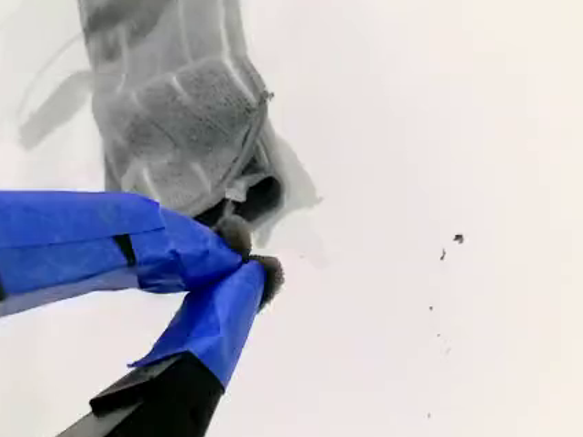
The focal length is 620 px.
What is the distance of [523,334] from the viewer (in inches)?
7.52

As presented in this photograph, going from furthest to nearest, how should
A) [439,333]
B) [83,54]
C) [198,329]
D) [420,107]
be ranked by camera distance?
[83,54] → [420,107] → [439,333] → [198,329]

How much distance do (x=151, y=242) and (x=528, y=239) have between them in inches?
5.55

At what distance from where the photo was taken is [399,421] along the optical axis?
19.9cm

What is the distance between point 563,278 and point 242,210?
0.132m

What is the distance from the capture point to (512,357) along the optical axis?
0.622 feet

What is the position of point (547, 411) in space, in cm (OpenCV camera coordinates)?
(7.3, 5.5, 17.8)

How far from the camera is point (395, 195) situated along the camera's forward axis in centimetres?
23.7

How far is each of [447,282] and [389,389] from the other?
1.60 inches

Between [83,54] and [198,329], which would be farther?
[83,54]

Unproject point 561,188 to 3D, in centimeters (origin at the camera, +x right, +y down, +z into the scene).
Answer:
(8.9, -1.0, 20.4)

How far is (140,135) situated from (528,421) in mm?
178

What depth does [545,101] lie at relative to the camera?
0.221 meters

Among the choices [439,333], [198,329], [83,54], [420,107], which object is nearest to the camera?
[198,329]

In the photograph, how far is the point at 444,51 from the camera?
0.252m

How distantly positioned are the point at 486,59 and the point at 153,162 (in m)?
0.139

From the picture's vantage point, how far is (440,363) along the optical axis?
200 millimetres

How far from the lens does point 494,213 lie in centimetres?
21.3

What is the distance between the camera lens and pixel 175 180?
24.8 cm

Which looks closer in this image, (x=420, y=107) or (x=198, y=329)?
(x=198, y=329)

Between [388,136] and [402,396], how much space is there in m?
0.103

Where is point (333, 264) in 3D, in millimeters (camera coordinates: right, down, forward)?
(16, 18, 238)

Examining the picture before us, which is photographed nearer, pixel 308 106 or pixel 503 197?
pixel 503 197
